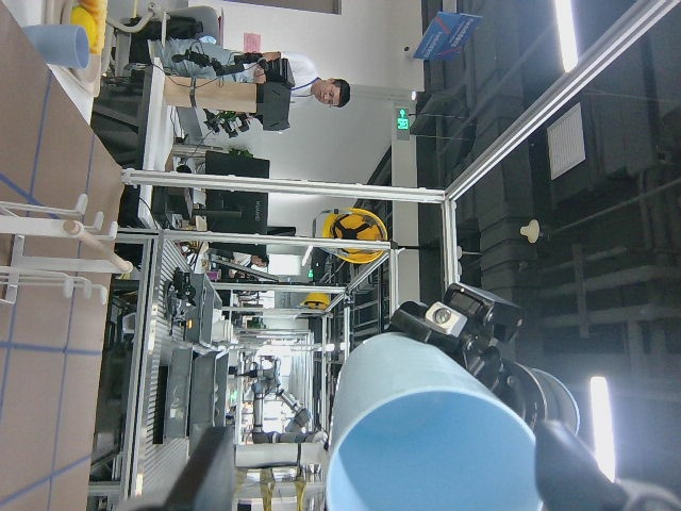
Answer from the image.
Of the two, the spot at pixel (147, 344) and the spot at pixel (438, 462), which one is farther back?
=> the spot at pixel (147, 344)
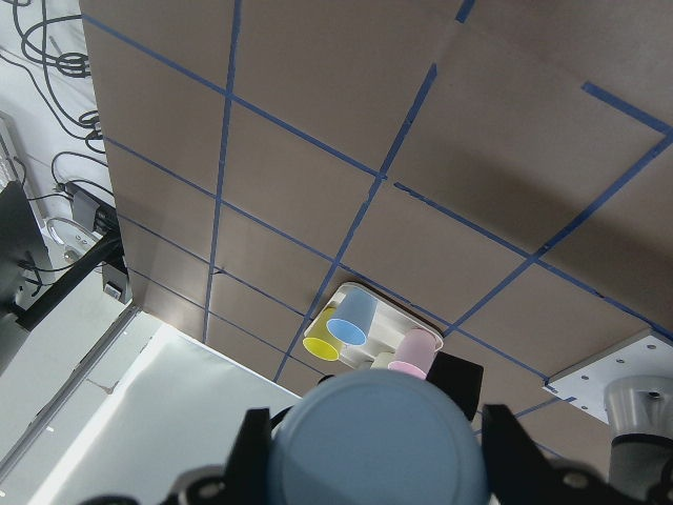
Of the two, the spot at pixel (207, 339) and the spot at pixel (109, 22), which one is farther back?
=> the spot at pixel (207, 339)
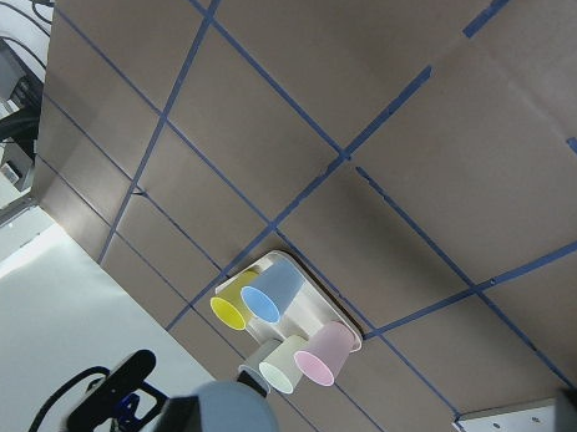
Of the two, the spot at pixel (339, 106) and the spot at pixel (116, 217), which one is farther back?
=> the spot at pixel (116, 217)
